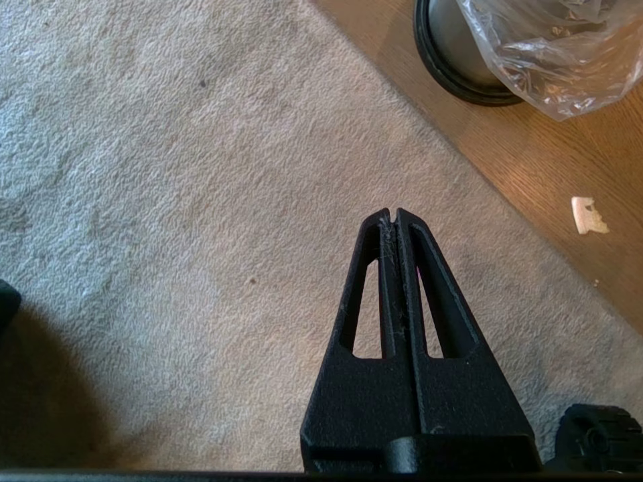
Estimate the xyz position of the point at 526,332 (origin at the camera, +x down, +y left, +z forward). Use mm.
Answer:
(132, -295, 607)

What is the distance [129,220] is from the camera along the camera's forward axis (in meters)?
0.642

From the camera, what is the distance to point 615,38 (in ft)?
1.091

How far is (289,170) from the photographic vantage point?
62.3cm

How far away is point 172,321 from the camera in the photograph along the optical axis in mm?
643

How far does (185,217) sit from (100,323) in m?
0.199

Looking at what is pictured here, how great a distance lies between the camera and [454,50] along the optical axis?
0.546 metres

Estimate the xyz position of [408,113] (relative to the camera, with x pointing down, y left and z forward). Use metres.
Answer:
(-0.179, -0.123, 0.609)

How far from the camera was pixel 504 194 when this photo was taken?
1.990ft

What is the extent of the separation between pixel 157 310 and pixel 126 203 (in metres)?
0.157

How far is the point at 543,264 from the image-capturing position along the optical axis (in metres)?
0.603

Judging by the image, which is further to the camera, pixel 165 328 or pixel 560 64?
pixel 165 328

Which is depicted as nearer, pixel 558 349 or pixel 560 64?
pixel 560 64

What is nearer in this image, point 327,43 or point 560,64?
point 560,64

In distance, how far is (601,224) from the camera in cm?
59.8

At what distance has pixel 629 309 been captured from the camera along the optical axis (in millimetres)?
599

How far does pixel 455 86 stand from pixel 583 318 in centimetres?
37.8

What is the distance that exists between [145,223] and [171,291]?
0.104 meters

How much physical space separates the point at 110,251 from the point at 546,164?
0.633 metres

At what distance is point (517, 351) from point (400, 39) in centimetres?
47.6

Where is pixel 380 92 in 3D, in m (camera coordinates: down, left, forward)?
(-0.208, -0.084, 0.611)
